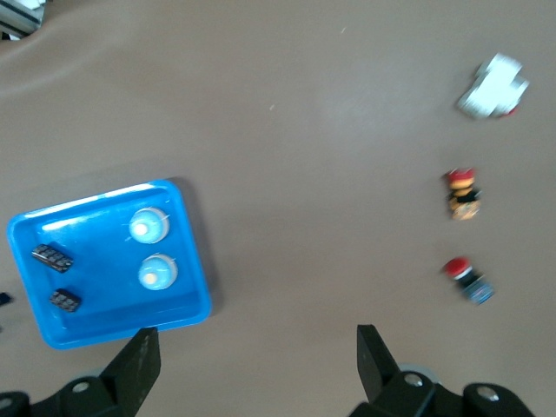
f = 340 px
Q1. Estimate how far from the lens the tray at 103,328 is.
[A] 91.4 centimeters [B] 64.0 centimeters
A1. [B] 64.0 centimeters

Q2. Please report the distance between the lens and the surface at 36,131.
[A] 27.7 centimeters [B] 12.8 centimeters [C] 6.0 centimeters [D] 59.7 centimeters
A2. [D] 59.7 centimeters

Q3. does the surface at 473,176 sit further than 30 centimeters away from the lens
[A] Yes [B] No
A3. [A] Yes

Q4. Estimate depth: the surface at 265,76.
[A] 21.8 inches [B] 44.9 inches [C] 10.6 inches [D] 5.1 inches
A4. [A] 21.8 inches

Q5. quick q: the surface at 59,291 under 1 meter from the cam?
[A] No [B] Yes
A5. [B] Yes

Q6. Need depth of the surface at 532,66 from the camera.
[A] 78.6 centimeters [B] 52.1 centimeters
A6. [B] 52.1 centimeters

